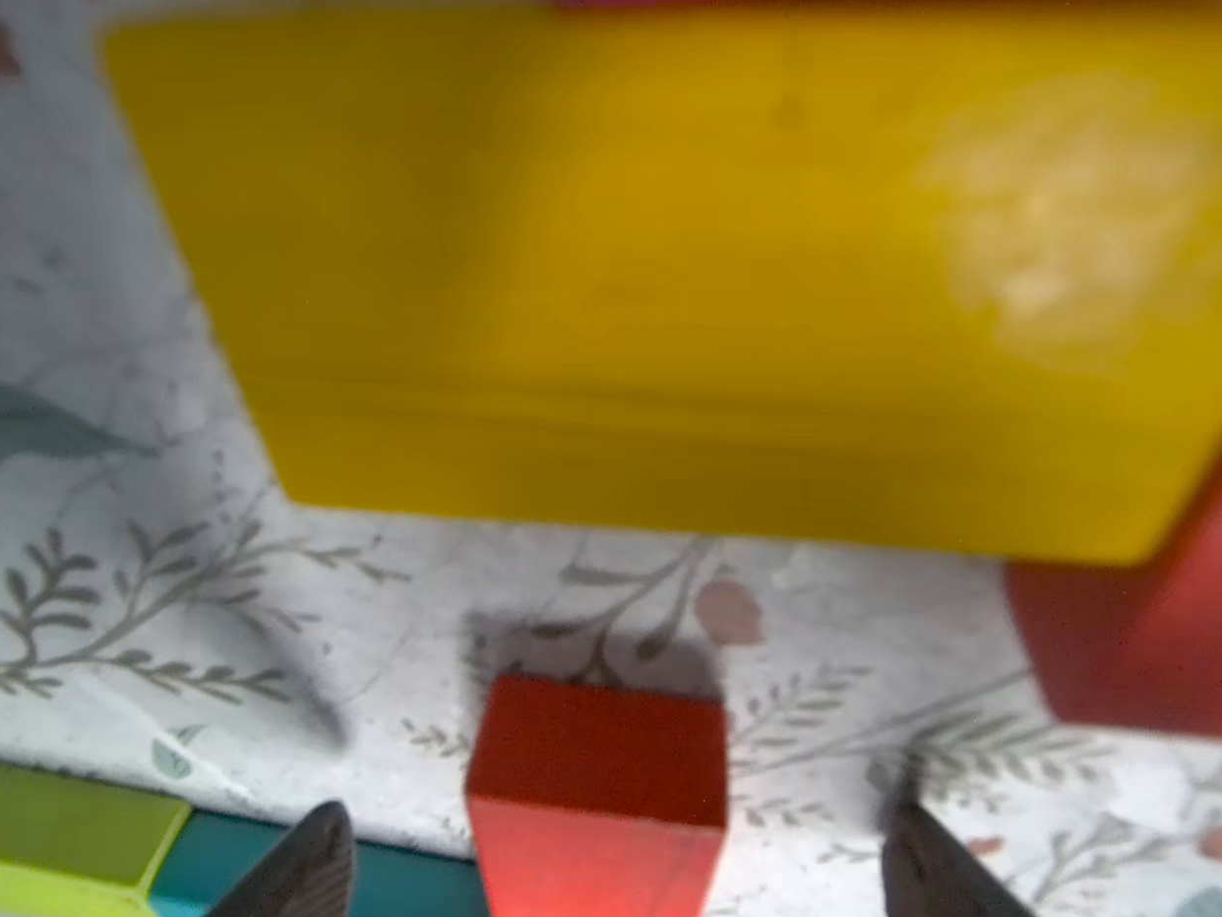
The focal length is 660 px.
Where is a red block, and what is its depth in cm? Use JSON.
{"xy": [595, 883], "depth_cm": 8.4}
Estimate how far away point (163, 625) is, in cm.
8.8
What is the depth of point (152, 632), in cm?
8.9
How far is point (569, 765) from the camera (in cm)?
7.6
